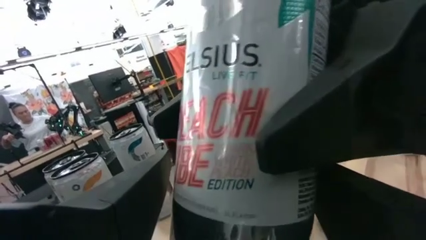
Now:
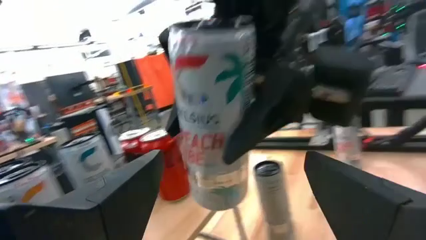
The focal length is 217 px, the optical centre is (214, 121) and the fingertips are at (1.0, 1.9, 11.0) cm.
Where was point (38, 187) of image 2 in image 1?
[97, 176]
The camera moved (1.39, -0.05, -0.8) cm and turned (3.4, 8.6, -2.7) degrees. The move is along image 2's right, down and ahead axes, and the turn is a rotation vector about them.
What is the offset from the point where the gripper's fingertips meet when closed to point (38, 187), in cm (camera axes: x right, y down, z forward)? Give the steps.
Same point in image 1: (97, 176)
Lens distortion: small
Without the rotation = (97, 176) rotated by (-3.4, -8.6, 2.7) degrees = (45, 189)
Shift in x = 45 - 38 = 7 px, too small to triangulate
Estimated depth: about 22.8 cm
Right of the camera: about -18.9 cm
Down from the camera: about 7.0 cm
From the fingertips = (right, down, depth) - fingertips = (-18.9, 7.0, 22.8) - (1.0, 1.9, 11.0) = (-19.9, 5.1, 11.8) cm
Is that point where the fingertips would close? no
